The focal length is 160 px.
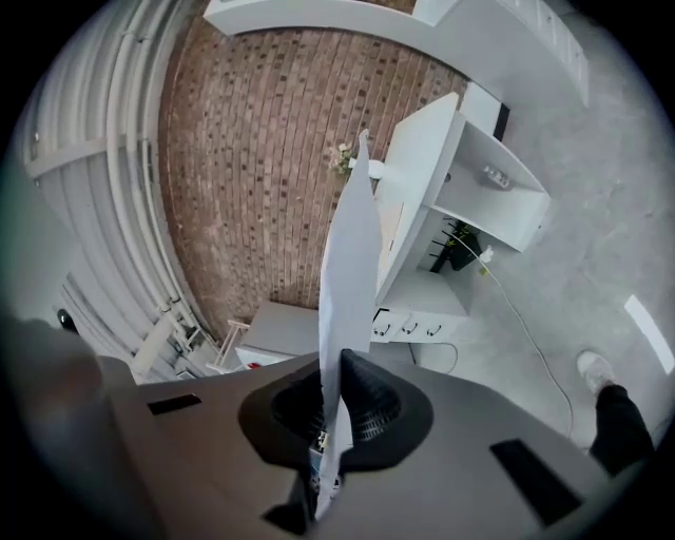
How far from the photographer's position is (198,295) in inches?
69.88

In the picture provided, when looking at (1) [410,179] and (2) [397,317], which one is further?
(2) [397,317]

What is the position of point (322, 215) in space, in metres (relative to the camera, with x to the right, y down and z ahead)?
(-0.132, -0.432, 1.156)

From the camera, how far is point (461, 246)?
42.06 inches

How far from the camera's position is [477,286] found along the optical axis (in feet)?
3.02

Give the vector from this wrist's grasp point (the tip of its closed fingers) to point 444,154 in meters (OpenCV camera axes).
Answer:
(0.328, -0.419, 0.268)

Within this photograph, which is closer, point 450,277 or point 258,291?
point 450,277

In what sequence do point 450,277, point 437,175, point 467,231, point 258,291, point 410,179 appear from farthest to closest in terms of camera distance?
point 258,291 > point 450,277 > point 467,231 > point 410,179 > point 437,175

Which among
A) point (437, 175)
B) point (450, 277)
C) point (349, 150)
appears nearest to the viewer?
point (437, 175)

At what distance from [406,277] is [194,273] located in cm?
227.9

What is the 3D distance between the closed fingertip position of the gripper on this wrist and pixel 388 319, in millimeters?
854

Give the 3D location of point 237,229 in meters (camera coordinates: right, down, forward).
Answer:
(-0.880, -0.381, 1.226)

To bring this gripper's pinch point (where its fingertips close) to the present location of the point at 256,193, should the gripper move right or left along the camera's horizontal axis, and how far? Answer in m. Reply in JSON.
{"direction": "left", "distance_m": 0.617}

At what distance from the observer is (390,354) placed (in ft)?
4.65

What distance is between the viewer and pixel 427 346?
4.263 ft

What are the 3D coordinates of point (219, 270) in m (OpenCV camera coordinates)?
(-1.295, -0.032, 1.501)

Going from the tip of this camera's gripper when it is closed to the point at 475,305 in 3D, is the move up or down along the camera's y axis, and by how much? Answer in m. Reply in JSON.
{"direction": "down", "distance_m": 0.167}

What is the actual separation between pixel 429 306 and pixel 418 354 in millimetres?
780

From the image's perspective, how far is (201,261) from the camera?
4.702ft

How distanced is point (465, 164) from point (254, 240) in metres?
1.67

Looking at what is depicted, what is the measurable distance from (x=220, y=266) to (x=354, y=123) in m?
1.73

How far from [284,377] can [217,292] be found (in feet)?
7.27

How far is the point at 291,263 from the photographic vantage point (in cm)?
141.0

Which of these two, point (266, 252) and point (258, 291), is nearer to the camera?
point (266, 252)

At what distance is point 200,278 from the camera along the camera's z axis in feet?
5.21

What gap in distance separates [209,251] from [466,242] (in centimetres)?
230.4

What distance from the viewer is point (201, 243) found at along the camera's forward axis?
4.288ft
